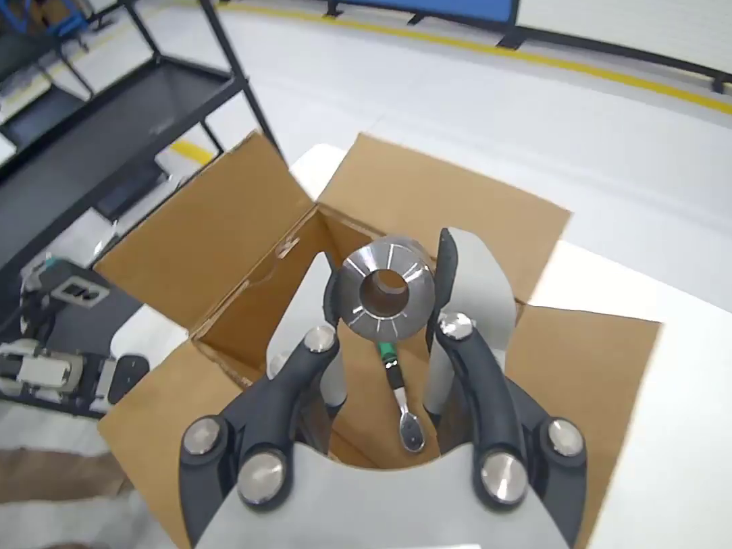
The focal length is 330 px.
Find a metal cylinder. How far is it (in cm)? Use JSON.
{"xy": [361, 311], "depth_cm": 11.8}
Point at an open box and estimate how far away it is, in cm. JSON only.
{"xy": [409, 201], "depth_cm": 42.4}
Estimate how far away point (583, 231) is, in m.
1.31
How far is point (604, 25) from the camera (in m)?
1.79
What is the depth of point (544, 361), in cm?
28.9
